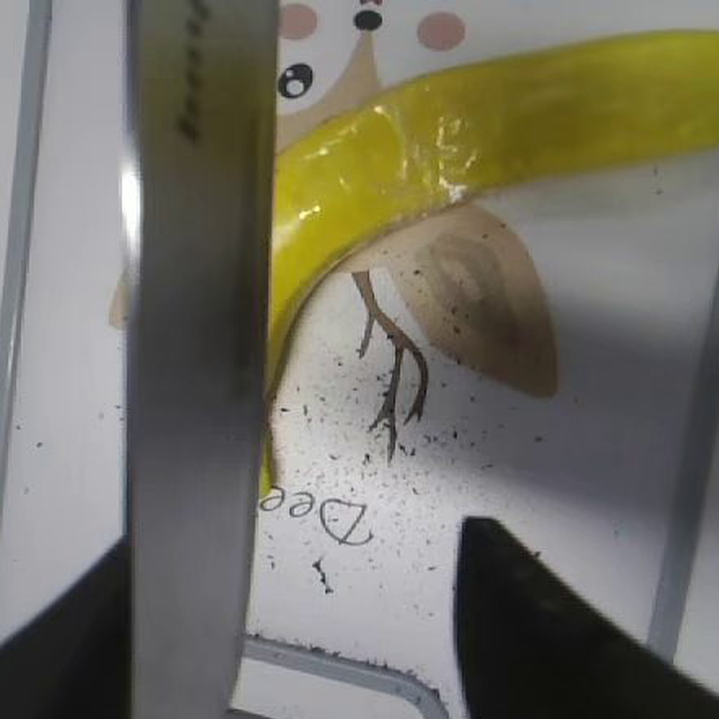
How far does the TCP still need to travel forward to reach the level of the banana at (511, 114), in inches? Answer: 4.2 inches.
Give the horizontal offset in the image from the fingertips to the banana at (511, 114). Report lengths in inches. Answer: Right by 1.9 inches.
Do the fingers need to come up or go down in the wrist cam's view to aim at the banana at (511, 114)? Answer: Up.
